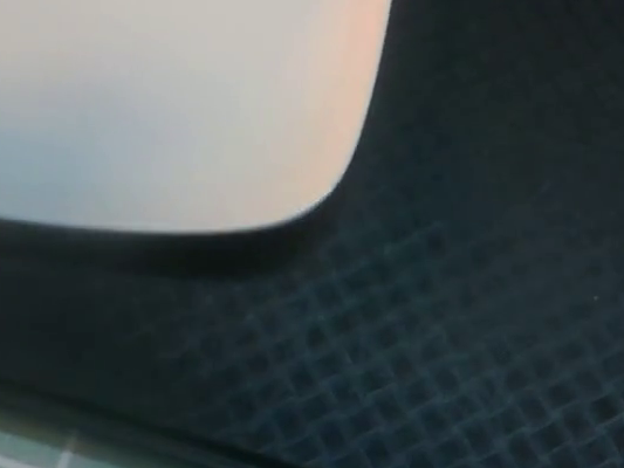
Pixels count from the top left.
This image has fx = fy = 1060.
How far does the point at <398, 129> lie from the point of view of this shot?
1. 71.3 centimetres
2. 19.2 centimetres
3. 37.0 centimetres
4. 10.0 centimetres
3. 37.0 centimetres
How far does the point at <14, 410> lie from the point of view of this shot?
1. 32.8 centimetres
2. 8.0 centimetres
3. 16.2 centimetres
1. 32.8 centimetres
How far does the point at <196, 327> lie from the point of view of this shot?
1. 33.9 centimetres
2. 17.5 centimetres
1. 33.9 centimetres
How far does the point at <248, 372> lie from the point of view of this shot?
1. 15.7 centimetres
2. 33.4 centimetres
2. 33.4 centimetres
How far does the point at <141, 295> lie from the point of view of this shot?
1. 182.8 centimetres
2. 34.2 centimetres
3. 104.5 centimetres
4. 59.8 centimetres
2. 34.2 centimetres
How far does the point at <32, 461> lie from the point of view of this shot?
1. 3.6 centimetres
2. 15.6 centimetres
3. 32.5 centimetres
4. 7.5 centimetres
3. 32.5 centimetres
